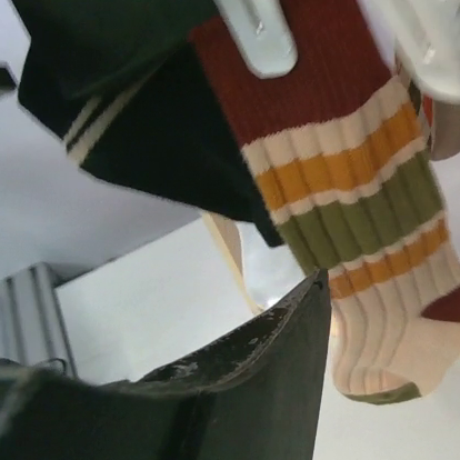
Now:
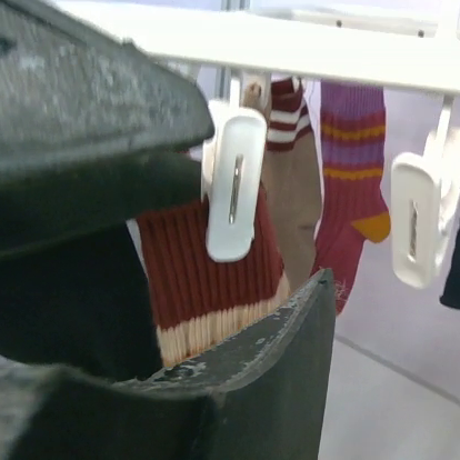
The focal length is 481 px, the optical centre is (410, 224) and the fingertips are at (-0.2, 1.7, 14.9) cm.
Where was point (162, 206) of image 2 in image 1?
[199, 17]
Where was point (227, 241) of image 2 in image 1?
[264, 54]
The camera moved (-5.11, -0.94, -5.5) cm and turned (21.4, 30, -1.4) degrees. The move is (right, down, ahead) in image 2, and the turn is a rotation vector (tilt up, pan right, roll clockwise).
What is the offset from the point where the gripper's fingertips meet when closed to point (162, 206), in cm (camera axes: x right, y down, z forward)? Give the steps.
In image 1: (199, 17)
Lens distortion: small
Corrected for the turn = (199, 17) rotated by (-21.4, -30, 1.4) degrees = (-177, 152)
Shift in x = -177 − 162 = -339 px
Pixels from centre = -177 − 410 = -587 px
Depth = (focal length × move right − pixels from centre × move ahead) ÷ shift = (481 × (-5.11) − (-587) × (-5.5)) ÷ (-339) = (-2457.91 − 3228.5) ÷ (-339) = -5686.41 ÷ (-339) = 16.8 cm
Right of the camera = (x − centre x) × depth ÷ focal length = (162 − 410) × 16.8 ÷ 481 = -8.7 cm
Down from the camera = (y − centre y) × depth ÷ focal length = (206 − 224) × 16.8 ÷ 481 = -0.6 cm
Offset = (right, down, depth) − fingertips = (-8.7, -0.6, 16.8) − (-0.2, 1.7, 14.9) = (-8.5, -2.3, 1.9) cm
Between the fingers? no
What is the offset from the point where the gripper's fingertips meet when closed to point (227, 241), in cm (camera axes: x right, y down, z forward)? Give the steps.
In image 1: (264, 54)
Lens distortion: small
Corrected for the turn = (264, 54) rotated by (-21.4, -30, 1.4) degrees = (-73, 210)
Shift in x = -73 − 227 = -300 px
Pixels from centre = -73 − 410 = -483 px
Depth = (focal length × move right − pixels from centre × move ahead) ÷ shift = (481 × (-5.11) − (-483) × (-5.5)) ÷ (-300) = (-2457.91 − 2656.5) ÷ (-300) = -5114.41 ÷ (-300) = 17.0 cm
Right of the camera = (x − centre x) × depth ÷ focal length = (227 − 410) × 17.0 ÷ 481 = -6.5 cm
Down from the camera = (y − centre y) × depth ÷ focal length = (241 − 224) × 17.0 ÷ 481 = 0.6 cm
Offset = (right, down, depth) − fingertips = (-6.5, 0.6, 17.0) − (-0.2, 1.7, 14.9) = (-6.3, -1.1, 2.1) cm
Between the fingers? no
